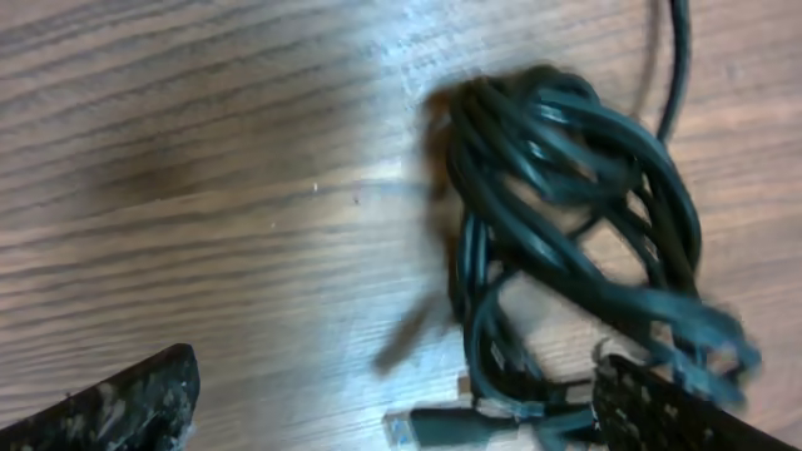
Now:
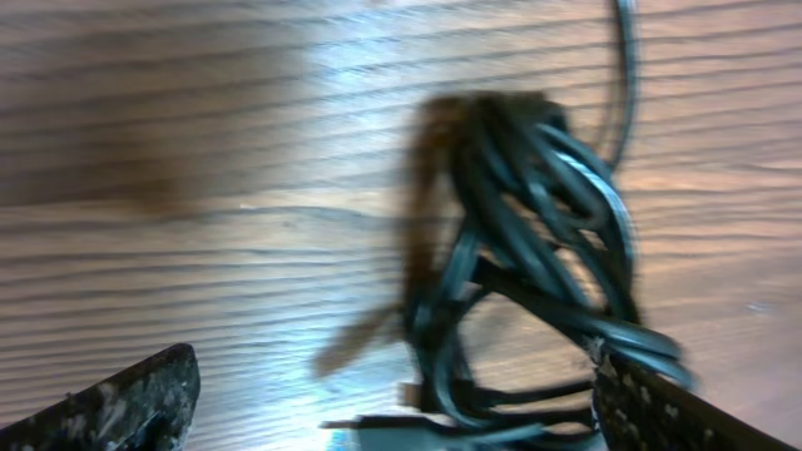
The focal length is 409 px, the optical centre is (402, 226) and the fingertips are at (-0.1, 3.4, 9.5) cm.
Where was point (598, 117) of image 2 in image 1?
[640, 62]
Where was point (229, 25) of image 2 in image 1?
[284, 20]
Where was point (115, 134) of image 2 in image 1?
[202, 133]
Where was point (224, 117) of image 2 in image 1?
[290, 104]
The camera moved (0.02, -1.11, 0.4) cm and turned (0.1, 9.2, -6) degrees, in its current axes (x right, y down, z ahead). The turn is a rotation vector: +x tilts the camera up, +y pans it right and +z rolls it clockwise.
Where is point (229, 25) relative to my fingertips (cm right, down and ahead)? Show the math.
Same point in image 1: (284, 20)
Lens distortion: small
With the camera's turn undone = (284, 20) rotated by (-0.1, -9.2, 6) degrees = (233, -6)
Shift in y = -6 - 25 = -31 px
Pixels from centre = -6 - 226 = -232 px
Depth = (focal length · move down - pixels from centre · move ahead) / shift = (409 · (-1.11) - (-232) · 0.4) / (-31) = (-453.99 - (-92.8)) / (-31) = -361.19 / (-31) = 11.7 cm
Right of the camera = (x - centre x) · depth / focal length = (229 - 402) · 11.7 / 409 = -4.9 cm
Down from the camera = (y - centre y) · depth / focal length = (25 - 226) · 11.7 / 409 = -5.7 cm
Offset = (right, down, depth) - fingertips = (-4.9, -5.7, 11.7) - (-0.1, 3.4, 9.5) = (-4.8, -9.1, 2.2) cm
Between the fingers? no
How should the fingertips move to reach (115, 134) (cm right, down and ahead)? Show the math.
Same point in image 1: (202, 133)
Lens distortion: small
With the camera's turn undone = (202, 133) rotated by (-0.1, -9.2, 6) degrees = (126, 99)
Shift in y = 99 - 134 = -35 px
Pixels from centre = 99 - 226 = -127 px
Depth = (focal length · move down - pixels from centre · move ahead) / shift = (409 · (-1.11) - (-127) · 0.4) / (-35) = (-453.99 - (-50.8)) / (-35) = -403.19 / (-35) = 11.5 cm
Right of the camera = (x - centre x) · depth / focal length = (115 - 402) · 11.5 / 409 = -8.1 cm
Down from the camera = (y - centre y) · depth / focal length = (134 - 226) · 11.5 / 409 = -2.6 cm
Offset = (right, down, depth) - fingertips = (-8.1, -2.6, 11.5) - (-0.1, 3.4, 9.5) = (-8.0, -6.0, 2.0) cm
Between the fingers? no
